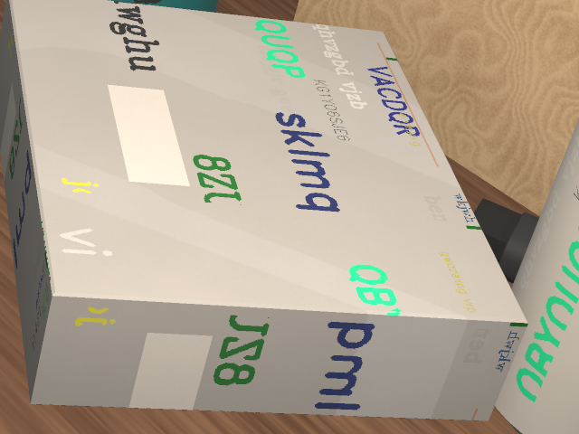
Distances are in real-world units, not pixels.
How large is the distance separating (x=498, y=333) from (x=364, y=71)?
0.138 m

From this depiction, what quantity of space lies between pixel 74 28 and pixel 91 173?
87mm

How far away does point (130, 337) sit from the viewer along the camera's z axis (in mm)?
452

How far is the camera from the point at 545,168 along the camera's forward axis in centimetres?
59.9

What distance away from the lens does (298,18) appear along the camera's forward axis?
0.657 metres

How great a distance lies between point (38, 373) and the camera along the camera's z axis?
1.487 feet

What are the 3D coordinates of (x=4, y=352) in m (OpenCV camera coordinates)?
(-0.083, 0.039, 0.476)

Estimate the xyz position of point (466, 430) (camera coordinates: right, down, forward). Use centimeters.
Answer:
(5.4, 6.5, 49.7)

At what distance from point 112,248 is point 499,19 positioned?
200mm

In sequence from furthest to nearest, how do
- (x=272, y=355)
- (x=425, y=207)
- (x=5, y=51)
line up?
(x=5, y=51)
(x=425, y=207)
(x=272, y=355)

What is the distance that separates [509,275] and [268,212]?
109 mm

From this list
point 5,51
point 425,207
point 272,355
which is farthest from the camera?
point 5,51

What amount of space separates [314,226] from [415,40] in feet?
0.495

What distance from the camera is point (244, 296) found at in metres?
0.457

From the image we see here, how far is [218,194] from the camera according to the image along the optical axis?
495 mm

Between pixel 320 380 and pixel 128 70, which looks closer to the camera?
pixel 320 380

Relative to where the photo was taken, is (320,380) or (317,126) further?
(317,126)

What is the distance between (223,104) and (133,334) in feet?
0.376

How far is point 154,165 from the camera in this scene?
50.0cm

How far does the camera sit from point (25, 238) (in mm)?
490

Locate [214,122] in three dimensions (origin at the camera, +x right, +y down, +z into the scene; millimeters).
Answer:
(-24, -31, 530)

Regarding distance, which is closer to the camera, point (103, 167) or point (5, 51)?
point (103, 167)

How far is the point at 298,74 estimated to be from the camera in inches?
22.41
